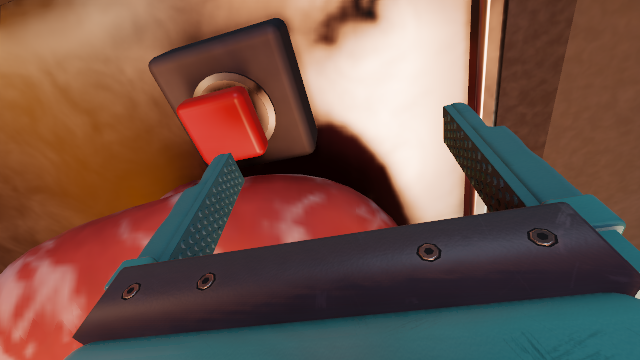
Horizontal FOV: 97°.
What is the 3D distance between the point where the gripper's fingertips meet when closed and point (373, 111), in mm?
139

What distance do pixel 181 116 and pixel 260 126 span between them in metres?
0.055

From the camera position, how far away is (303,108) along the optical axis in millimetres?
237

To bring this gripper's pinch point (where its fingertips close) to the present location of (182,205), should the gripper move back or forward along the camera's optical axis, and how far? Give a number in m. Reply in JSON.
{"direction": "back", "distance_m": 0.030}

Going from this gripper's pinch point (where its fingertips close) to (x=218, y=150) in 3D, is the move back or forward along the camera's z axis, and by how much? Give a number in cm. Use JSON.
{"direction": "forward", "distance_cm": 6.3}

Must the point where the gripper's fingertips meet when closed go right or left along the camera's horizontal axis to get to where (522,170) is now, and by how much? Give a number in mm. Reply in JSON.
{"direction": "right", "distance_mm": 54}

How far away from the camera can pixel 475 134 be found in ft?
0.359

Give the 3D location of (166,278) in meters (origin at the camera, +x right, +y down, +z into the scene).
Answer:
(-0.038, 0.025, 0.071)

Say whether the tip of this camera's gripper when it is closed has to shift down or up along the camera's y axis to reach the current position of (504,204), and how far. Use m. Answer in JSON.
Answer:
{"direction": "down", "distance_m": 0.025}

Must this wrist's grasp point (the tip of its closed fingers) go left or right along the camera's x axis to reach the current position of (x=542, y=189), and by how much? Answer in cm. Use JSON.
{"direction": "right", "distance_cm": 5.4}

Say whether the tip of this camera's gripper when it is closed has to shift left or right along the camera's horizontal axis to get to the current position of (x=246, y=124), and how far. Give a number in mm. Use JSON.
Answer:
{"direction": "left", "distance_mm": 59}

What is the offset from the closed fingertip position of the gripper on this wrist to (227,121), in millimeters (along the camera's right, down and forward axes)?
(-72, -23, 48)

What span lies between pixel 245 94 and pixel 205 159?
2.43 inches

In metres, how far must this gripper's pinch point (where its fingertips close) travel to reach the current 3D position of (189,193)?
0.074

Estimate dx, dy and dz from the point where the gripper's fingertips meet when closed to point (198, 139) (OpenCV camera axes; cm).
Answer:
(-9.7, -1.2, 5.8)

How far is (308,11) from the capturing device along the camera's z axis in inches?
8.97

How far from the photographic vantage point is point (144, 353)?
55 millimetres

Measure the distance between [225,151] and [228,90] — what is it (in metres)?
0.045

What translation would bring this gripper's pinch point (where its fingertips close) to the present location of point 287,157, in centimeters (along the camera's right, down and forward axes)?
(-3.7, -0.3, 10.8)

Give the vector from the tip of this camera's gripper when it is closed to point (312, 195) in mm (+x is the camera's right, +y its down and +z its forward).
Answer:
(-13, 30, 73)
